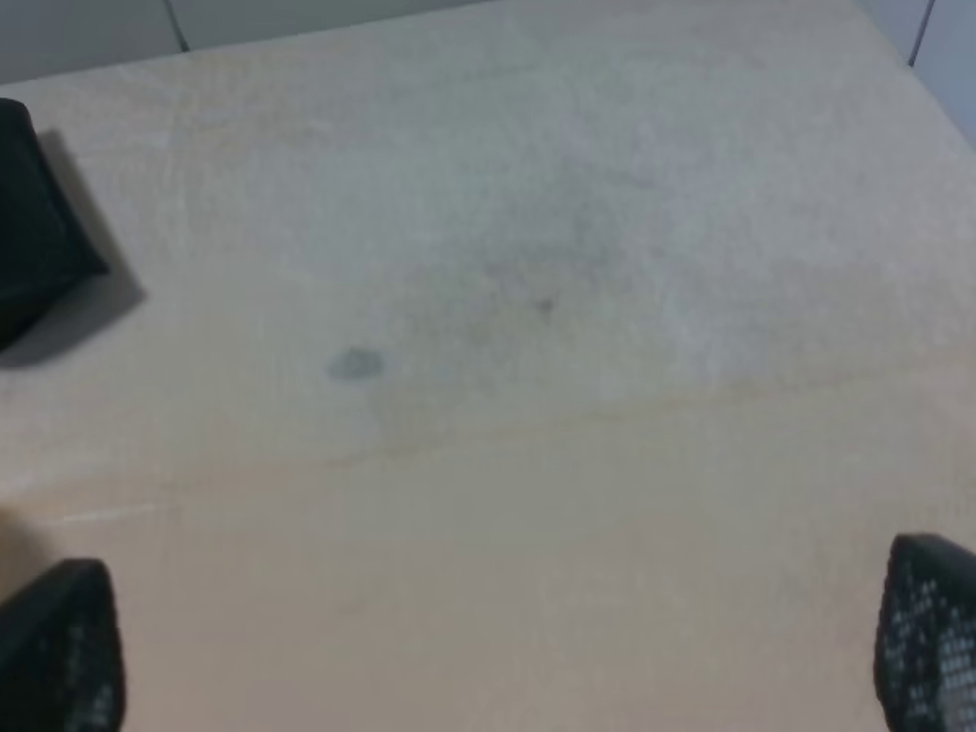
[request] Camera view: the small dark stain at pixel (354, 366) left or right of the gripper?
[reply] left
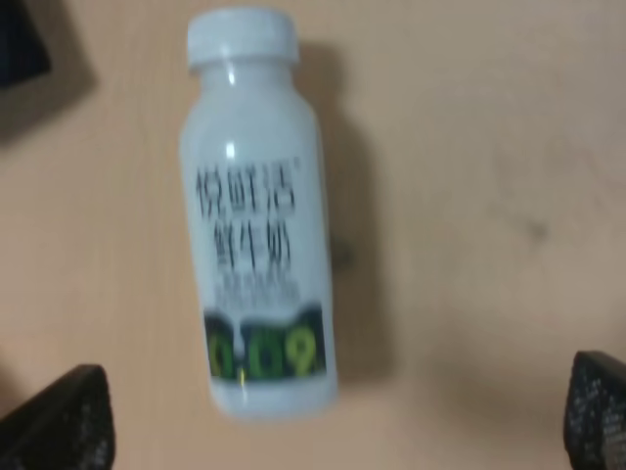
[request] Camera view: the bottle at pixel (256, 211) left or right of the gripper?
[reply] left
